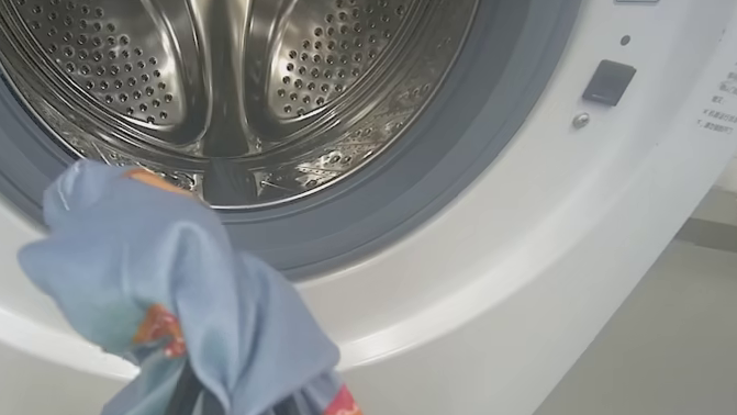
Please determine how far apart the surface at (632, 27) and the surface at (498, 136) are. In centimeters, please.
About 8.0 cm.
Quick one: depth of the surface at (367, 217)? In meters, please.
It's about 0.332 m away.
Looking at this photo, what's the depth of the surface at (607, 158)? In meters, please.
Somewhere near 0.347 m.
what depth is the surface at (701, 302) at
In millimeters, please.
Somewhere near 1193 mm.
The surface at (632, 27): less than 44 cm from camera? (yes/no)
yes
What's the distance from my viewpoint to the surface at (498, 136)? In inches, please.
About 12.8 in.
